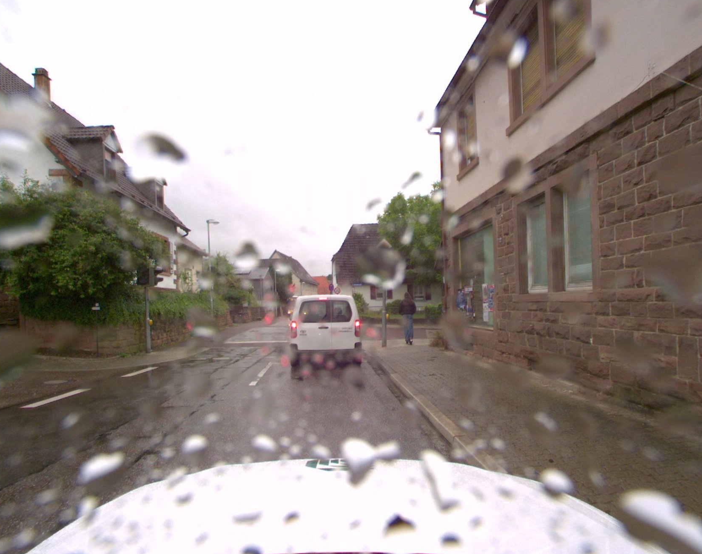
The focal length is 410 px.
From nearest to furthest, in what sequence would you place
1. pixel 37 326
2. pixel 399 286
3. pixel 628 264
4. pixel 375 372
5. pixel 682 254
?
pixel 682 254, pixel 628 264, pixel 375 372, pixel 37 326, pixel 399 286

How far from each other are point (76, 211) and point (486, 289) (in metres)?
11.8

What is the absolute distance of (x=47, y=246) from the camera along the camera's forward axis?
35.8ft

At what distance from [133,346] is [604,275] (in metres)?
13.5

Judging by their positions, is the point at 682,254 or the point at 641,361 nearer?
the point at 682,254

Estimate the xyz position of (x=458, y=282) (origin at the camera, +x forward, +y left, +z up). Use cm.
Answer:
(1146, -293, -18)

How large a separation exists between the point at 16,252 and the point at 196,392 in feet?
24.9

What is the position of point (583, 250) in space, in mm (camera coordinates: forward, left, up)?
(6278, -3425, 366)

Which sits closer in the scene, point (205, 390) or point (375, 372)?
point (205, 390)

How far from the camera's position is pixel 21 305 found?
40.4 ft

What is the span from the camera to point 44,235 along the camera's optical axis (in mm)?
10845

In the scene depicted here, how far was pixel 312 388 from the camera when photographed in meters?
9.49

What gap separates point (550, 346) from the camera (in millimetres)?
6601

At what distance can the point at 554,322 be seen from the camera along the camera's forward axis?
6.53 metres

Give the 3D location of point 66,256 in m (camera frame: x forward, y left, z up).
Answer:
(10.89, 7.77, 0.54)

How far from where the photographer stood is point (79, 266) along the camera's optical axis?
417 inches

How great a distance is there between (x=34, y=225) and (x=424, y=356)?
36.9 ft

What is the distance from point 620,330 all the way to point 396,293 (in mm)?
33837

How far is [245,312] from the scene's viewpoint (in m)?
36.8

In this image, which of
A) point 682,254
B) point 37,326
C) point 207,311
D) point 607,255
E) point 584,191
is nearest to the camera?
point 682,254

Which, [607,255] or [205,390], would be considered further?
[205,390]

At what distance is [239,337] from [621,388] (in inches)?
670

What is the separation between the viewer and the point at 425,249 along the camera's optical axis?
3122 cm
